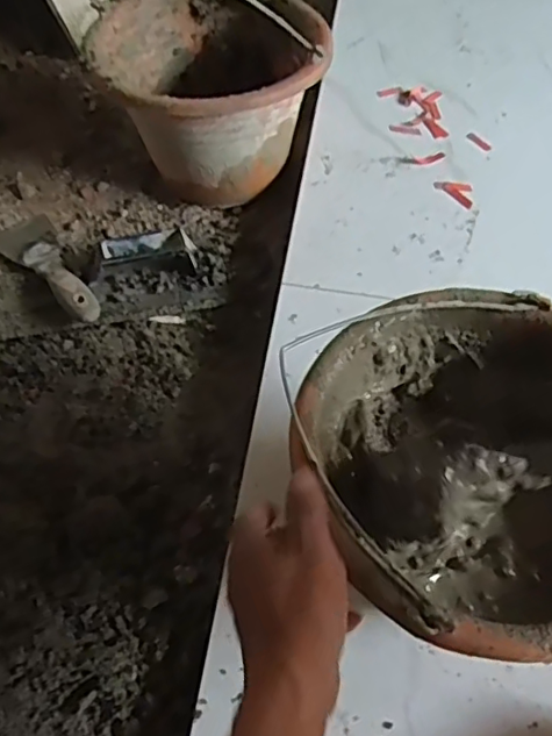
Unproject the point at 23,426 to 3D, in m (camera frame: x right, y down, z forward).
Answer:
(-0.252, 0.059, 0.675)

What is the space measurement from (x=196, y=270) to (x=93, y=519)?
30.1 cm

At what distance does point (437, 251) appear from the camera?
729 mm

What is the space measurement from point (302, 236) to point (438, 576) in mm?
436

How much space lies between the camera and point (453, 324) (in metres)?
0.49

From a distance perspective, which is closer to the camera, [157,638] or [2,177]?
[157,638]

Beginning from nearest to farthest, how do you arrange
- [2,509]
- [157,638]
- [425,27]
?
[157,638] < [2,509] < [425,27]

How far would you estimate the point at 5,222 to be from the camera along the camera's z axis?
0.83 metres

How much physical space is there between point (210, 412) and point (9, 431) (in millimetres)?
202

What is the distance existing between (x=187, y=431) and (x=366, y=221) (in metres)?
0.31

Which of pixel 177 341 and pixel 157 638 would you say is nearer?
pixel 157 638

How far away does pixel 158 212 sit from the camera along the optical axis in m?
0.83

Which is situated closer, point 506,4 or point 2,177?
point 2,177

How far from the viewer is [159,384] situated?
2.247ft

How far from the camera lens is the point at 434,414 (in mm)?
511

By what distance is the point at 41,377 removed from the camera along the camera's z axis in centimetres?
69.8

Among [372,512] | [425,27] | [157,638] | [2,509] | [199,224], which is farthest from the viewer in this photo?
[425,27]

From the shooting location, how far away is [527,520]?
1.458ft

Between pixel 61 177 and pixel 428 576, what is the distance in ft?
2.25

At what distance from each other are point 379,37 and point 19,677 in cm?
89.4

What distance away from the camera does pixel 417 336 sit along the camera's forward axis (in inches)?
19.43

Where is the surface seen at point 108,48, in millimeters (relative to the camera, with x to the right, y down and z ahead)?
(-182, -349, 766)

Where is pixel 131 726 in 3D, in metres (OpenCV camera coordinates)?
(-0.111, 0.276, 0.497)
